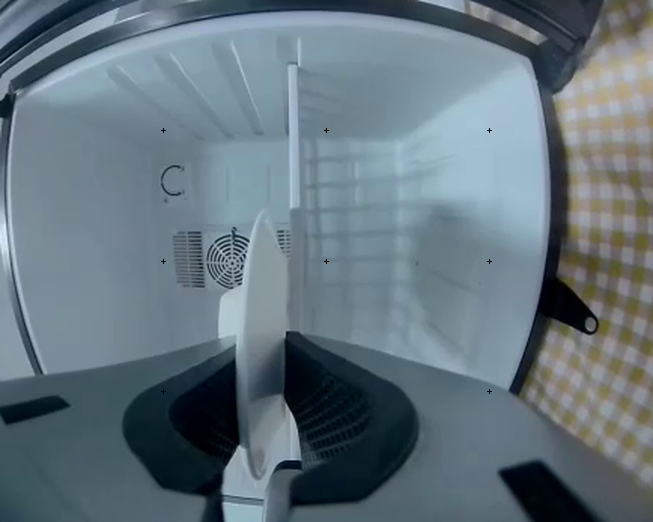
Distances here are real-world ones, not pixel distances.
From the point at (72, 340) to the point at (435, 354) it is 404mm.
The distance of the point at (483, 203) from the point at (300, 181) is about 167mm.
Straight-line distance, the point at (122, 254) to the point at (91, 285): 60mm.
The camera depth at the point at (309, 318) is 347mm.
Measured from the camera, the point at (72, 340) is 143mm away.
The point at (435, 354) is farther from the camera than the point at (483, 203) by 85mm.
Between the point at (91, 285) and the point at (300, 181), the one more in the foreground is the point at (300, 181).
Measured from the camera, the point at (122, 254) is 216mm away.
